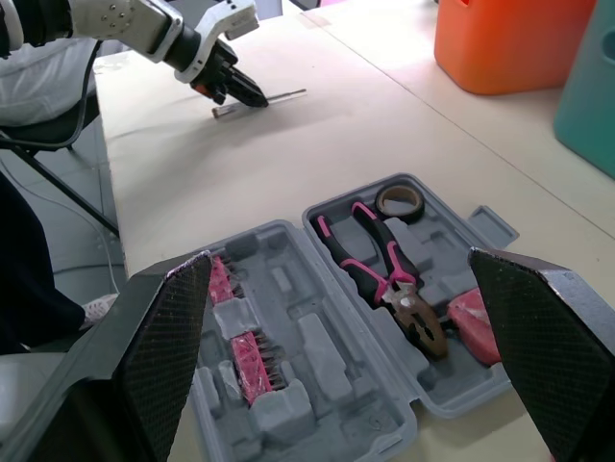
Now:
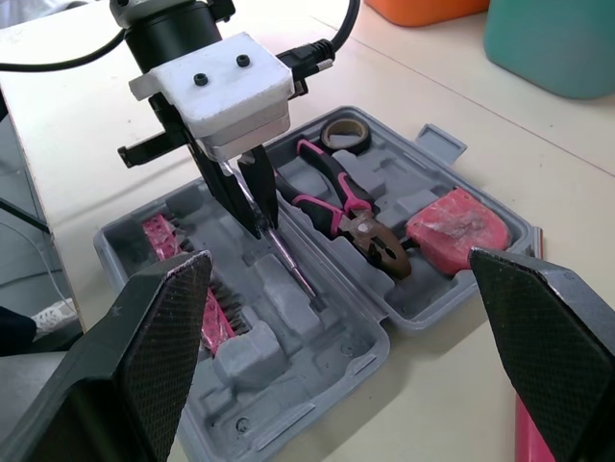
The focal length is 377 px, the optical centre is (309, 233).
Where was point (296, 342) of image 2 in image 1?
[327, 406]
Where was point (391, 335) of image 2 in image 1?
[420, 417]
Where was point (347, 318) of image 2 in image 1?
[378, 391]
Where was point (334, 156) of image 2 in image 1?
[386, 223]
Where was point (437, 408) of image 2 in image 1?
out of view
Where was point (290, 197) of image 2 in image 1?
[339, 260]
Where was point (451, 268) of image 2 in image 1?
[487, 358]
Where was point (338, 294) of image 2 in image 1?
[373, 366]
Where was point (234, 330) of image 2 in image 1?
[272, 384]
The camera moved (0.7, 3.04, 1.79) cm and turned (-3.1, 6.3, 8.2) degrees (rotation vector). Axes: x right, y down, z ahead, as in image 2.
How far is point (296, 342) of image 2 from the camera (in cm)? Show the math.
In image 1: (327, 406)
Lens distortion: small
Corrected for the turn = (327, 406) rotated by (3.1, -6.3, -8.2) degrees = (308, 380)
Shift in y = 380 − 342 = 38 px
Pixels from centre = 380 − 233 = 147 px
Depth = (focal length × move down − pixels from centre × move ahead) ÷ shift = (377 × 3.04 − 147 × 1.79) ÷ 38 = (1146.08 − 263.13) ÷ 38 = 882.95 ÷ 38 = 23.2 cm
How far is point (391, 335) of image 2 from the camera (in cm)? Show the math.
In image 1: (420, 417)
Lens distortion: small
Corrected for the turn = (420, 417) rotated by (3.1, -6.3, -8.2) degrees = (396, 374)
Shift in y = 374 − 335 = 39 px
Pixels from centre = 374 − 233 = 141 px
Depth = (focal length × move down − pixels from centre × move ahead) ÷ shift = (377 × 3.04 − 141 × 1.79) ÷ 39 = (1146.08 − 252.39) ÷ 39 = 893.69 ÷ 39 = 22.9 cm
